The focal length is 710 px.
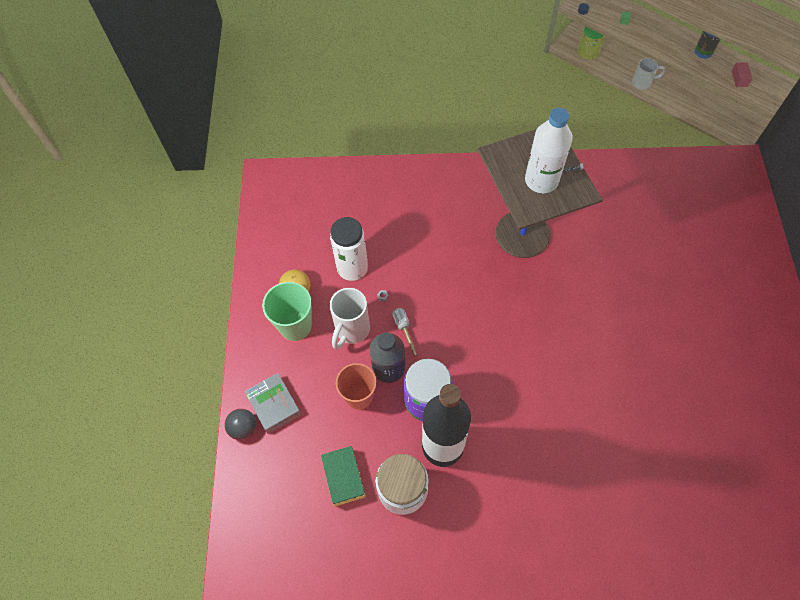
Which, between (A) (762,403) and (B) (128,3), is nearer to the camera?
(A) (762,403)

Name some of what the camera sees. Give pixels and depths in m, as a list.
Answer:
- screwdriver [403, 325]: 1.363 m

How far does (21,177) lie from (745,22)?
7.889 feet

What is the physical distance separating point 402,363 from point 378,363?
0.053 metres

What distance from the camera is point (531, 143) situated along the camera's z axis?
4.288ft

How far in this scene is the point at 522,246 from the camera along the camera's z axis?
1451 mm

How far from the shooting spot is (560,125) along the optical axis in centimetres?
111.7

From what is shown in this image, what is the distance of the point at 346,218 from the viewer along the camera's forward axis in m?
1.322

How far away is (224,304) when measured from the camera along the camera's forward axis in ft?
7.213

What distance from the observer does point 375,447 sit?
1.284 m

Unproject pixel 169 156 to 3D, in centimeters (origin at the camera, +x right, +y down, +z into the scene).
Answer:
(-76.6, -47.7, 234.7)

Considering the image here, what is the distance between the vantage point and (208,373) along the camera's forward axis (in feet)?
6.891

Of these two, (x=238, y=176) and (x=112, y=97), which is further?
(x=112, y=97)

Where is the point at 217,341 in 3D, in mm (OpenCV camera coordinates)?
(-554, 126, 2145)

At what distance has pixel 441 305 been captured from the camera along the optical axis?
1.405 meters

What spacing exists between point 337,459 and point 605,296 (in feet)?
2.019

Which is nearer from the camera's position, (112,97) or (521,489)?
(521,489)

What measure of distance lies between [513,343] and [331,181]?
53.2 cm
